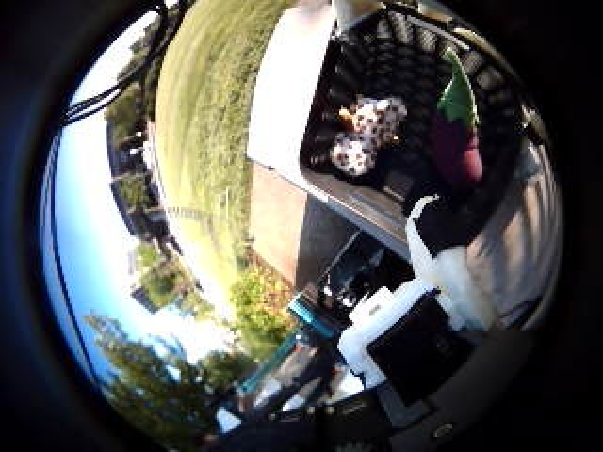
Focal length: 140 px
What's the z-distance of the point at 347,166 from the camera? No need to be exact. I'd estimate 0.24 m.
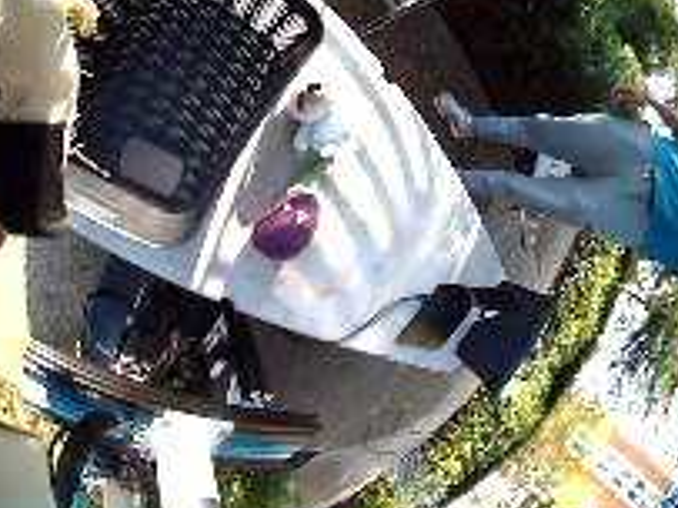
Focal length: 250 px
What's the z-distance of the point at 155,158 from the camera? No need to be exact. I'd estimate 0.31 m.
